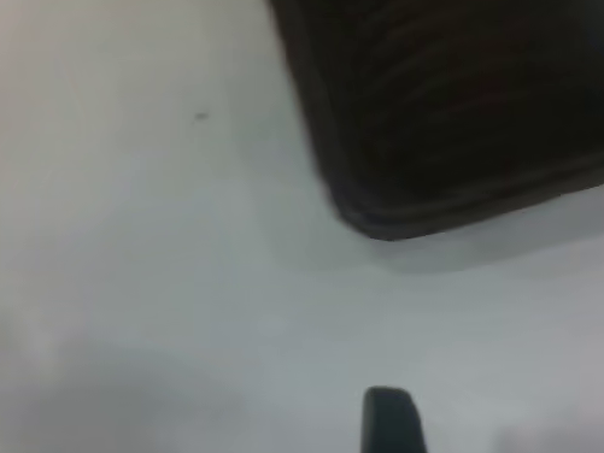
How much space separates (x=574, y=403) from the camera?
0.399m

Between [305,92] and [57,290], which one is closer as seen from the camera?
[305,92]

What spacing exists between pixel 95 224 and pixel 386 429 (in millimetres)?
422

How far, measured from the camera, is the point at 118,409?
46.0cm

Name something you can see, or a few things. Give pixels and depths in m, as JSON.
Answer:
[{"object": "basket", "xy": [452, 107], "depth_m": 0.449}]

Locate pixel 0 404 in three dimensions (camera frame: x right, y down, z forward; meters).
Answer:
(-0.202, 0.119, 0.481)

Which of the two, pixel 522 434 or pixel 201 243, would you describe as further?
pixel 201 243

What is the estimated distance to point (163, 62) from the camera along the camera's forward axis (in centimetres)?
52.0

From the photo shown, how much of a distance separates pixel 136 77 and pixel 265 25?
0.098m

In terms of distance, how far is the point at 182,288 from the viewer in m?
0.471

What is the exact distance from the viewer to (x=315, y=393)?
43.3 cm

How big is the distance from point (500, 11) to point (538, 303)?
17.9 cm

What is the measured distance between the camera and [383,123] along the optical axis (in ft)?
1.491

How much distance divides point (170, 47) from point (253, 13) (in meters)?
0.063

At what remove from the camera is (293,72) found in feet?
1.257

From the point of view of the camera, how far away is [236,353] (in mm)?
451

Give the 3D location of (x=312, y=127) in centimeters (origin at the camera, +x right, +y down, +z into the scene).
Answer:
(0.5, -5.0, 37.1)

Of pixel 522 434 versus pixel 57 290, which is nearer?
pixel 522 434
